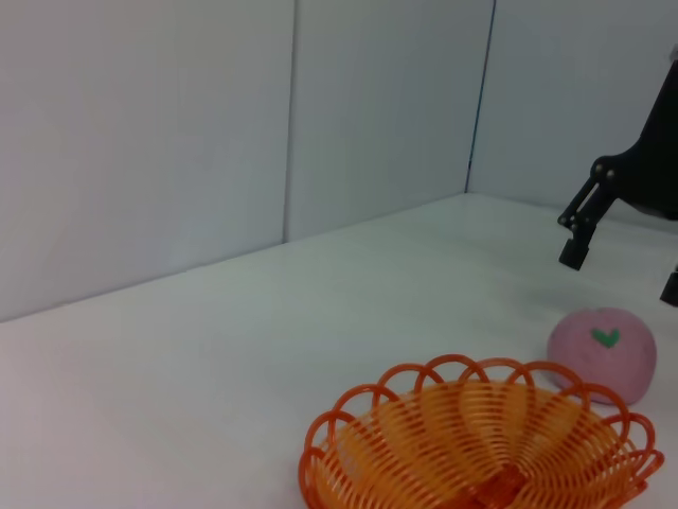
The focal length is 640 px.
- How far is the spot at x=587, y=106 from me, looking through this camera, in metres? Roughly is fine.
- The camera is 0.78 m from the spot at x=587, y=106.
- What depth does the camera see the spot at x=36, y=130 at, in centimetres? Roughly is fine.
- Estimated at 42 cm.
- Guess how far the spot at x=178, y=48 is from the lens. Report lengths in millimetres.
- Depth: 481 mm.
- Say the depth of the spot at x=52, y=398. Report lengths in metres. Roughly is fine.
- Approximately 0.36 m.
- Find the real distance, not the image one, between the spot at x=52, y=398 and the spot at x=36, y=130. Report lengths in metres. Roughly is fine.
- My estimate is 0.17 m.
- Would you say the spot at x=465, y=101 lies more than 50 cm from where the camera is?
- Yes
